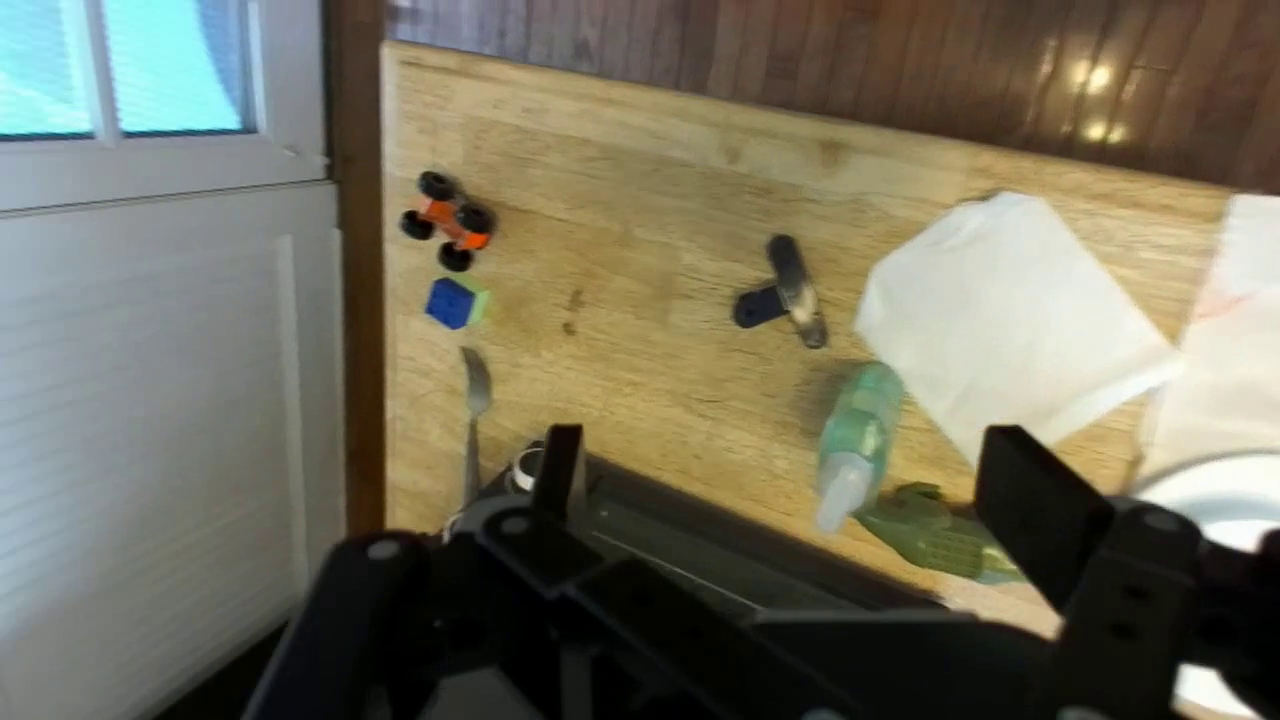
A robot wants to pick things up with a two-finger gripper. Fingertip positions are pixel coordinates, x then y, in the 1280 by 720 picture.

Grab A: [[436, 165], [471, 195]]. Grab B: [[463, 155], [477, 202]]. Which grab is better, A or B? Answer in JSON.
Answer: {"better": "A", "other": "slips"}

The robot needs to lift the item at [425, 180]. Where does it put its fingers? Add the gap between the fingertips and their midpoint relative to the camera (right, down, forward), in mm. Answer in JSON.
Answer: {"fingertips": [[444, 160], [457, 207]], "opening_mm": 38, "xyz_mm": [-159, -149, 601]}

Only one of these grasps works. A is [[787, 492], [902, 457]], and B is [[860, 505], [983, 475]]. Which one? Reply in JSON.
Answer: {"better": "A", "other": "finger_hits_object"}

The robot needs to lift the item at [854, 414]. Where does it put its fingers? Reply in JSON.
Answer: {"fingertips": [[802, 485], [890, 470]]}

